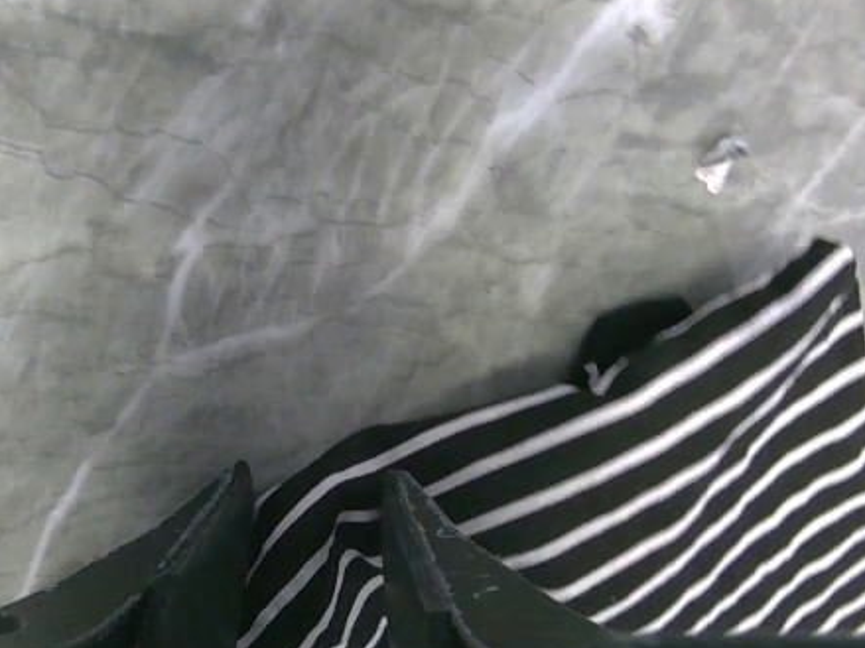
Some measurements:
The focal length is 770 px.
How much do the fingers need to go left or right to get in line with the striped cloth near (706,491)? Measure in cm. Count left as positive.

-9.0

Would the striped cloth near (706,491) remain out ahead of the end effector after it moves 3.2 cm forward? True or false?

False.

